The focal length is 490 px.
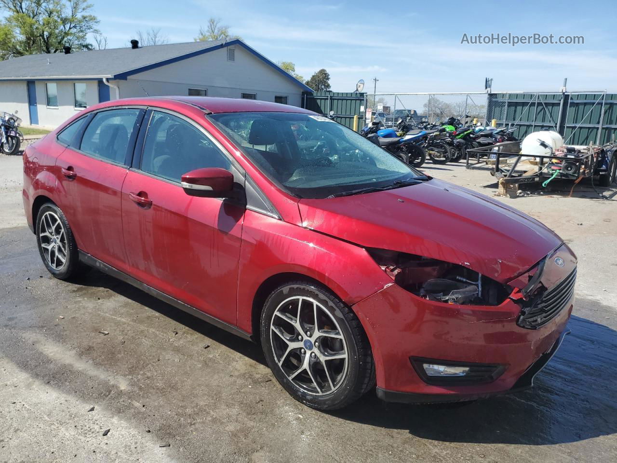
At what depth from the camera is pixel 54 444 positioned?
2.48 metres

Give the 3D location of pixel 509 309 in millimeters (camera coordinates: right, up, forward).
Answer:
(986, -384, 2383)

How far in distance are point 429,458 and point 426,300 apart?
0.81 metres

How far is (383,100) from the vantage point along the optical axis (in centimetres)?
2581

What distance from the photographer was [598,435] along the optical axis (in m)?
2.67

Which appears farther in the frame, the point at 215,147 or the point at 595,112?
the point at 595,112

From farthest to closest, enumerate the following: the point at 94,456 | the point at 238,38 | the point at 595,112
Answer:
the point at 238,38
the point at 595,112
the point at 94,456

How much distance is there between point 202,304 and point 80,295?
5.77 ft

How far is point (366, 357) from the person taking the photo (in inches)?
98.7

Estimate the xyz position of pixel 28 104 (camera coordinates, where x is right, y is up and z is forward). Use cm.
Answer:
(-1624, 733, 2817)

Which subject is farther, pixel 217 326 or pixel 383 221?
pixel 217 326

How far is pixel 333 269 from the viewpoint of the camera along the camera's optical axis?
8.14 ft

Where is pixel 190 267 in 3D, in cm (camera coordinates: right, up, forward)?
(-78, -24, 322)

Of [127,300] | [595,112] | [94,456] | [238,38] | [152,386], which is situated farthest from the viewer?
[238,38]

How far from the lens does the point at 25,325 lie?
148 inches

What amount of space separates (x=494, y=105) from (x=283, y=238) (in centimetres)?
2243

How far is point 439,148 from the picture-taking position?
53.9 feet

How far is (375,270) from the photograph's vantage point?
2.42 m

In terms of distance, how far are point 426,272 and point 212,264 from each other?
1357 mm

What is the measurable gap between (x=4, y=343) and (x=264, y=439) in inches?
86.0

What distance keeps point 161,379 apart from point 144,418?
0.41 m

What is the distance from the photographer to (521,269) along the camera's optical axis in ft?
8.19

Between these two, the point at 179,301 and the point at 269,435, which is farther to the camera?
the point at 179,301
